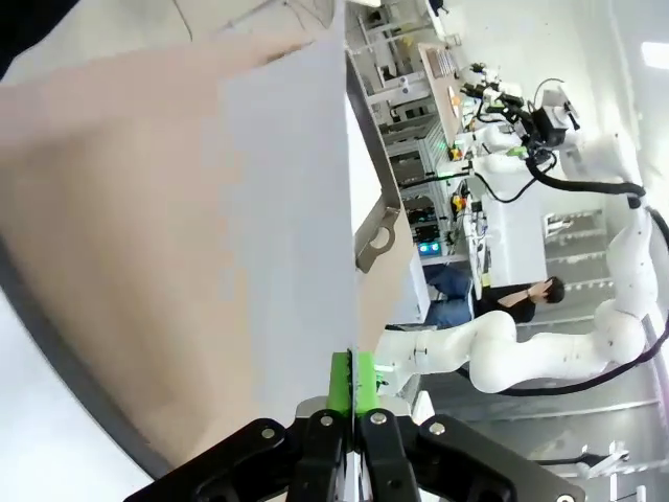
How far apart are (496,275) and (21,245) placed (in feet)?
8.646

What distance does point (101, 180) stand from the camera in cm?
27.6

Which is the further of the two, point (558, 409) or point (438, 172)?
point (558, 409)

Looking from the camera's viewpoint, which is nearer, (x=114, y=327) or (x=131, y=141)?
(x=114, y=327)

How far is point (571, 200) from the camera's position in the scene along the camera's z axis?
205.75 inches

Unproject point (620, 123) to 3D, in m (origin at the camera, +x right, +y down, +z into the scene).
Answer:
(3.425, -1.581, 3.395)

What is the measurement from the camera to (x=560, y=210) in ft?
17.404

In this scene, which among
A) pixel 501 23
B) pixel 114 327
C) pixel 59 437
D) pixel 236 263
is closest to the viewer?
pixel 59 437

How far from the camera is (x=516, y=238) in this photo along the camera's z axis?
228.8cm

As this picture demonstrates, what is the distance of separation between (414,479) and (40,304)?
0.897 ft

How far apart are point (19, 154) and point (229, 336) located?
27.6cm

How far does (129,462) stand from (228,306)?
0.196m

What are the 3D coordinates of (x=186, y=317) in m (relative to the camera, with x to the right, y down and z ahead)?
(-0.142, 0.059, 0.343)

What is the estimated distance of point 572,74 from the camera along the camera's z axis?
3.926m

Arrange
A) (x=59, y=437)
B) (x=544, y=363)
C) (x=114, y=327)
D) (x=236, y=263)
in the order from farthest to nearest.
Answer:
(x=544, y=363), (x=236, y=263), (x=114, y=327), (x=59, y=437)

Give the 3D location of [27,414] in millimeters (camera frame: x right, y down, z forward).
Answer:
(-216, 111, 185)

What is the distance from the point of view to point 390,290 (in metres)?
0.828

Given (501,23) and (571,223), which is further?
(571,223)

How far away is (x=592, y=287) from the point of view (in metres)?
4.276

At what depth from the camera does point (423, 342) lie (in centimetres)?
93.1

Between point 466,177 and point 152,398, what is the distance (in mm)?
2473

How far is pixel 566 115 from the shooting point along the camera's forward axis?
59.6 centimetres

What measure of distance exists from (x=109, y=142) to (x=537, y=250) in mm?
2511
